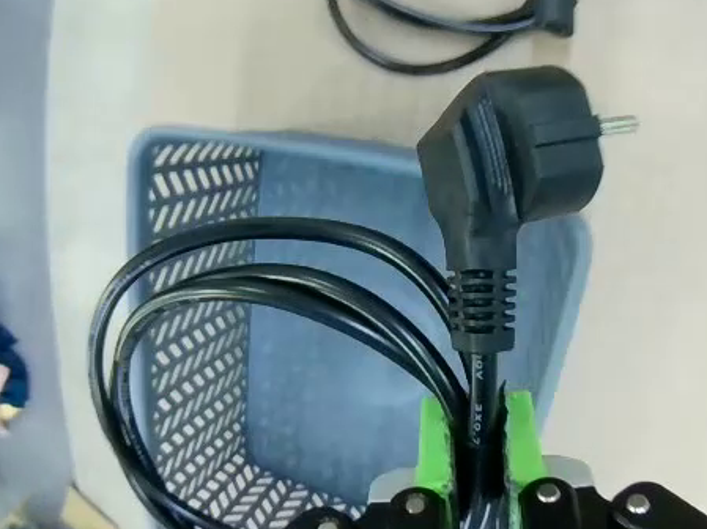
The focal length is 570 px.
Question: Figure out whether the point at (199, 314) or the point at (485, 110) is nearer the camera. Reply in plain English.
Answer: Of the point at (485, 110) and the point at (199, 314), the camera is closer to the point at (485, 110).

